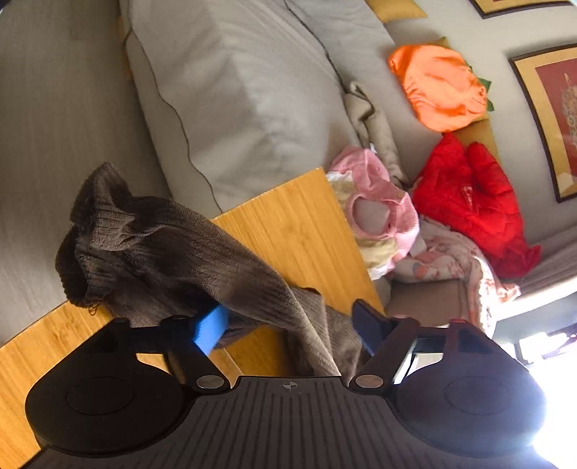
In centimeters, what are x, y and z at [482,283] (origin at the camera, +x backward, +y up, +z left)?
(-50.7, -10.4, -44.9)

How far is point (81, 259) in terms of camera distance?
0.316 ft

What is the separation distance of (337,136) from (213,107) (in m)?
0.31

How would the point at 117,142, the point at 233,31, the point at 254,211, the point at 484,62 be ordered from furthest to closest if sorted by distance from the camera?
the point at 484,62, the point at 117,142, the point at 233,31, the point at 254,211

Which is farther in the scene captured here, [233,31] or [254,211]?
[233,31]

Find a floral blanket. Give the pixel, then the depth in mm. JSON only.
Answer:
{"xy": [458, 260], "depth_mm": 584}

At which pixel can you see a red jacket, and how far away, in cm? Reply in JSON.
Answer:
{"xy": [472, 198], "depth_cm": 71.6}

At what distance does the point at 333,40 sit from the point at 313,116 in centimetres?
57.6

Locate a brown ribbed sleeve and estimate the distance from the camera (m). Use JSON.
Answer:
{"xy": [173, 245], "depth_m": 0.109}

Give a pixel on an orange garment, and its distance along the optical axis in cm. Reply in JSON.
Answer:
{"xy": [440, 87], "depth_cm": 77.7}

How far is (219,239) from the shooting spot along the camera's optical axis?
116 millimetres

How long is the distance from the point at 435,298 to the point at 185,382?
1.958 ft

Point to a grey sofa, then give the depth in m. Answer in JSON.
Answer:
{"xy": [234, 90], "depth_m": 0.451}

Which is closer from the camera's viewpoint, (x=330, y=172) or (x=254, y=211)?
(x=254, y=211)

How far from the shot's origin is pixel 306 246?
0.28 metres

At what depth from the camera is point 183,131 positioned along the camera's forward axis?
52.7cm

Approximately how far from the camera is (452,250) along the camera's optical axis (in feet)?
2.02

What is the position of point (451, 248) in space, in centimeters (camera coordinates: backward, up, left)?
(-62.2, -2.6, -42.6)

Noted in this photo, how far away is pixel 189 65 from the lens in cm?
47.1

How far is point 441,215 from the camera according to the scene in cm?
72.8

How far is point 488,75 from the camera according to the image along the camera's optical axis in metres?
0.79

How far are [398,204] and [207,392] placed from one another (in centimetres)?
50.4
